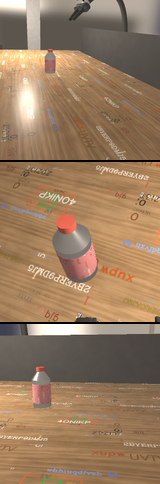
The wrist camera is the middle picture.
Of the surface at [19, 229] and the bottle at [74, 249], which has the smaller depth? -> bottle at [74, 249]
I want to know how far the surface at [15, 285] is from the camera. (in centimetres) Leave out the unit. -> 55.8
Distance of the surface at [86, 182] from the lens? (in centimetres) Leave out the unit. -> 70.2
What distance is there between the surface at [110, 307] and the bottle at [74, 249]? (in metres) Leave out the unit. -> 0.127
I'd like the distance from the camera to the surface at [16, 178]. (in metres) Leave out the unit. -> 0.756
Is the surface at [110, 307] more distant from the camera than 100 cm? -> no
